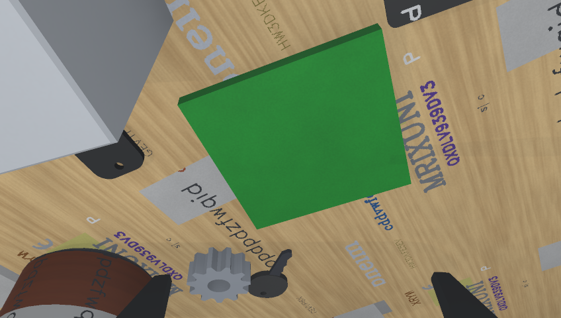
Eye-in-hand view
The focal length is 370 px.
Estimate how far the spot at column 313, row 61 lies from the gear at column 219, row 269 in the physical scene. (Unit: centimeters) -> I'd say 12.3 centimeters.
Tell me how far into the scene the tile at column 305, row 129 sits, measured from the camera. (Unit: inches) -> Estimated at 6.0 inches.
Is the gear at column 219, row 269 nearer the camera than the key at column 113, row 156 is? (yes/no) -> No.
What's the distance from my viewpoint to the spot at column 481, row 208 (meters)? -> 0.200 meters.
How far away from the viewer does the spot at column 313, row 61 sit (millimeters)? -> Approximately 134 millimeters.
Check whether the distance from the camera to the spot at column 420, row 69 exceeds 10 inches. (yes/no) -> No.
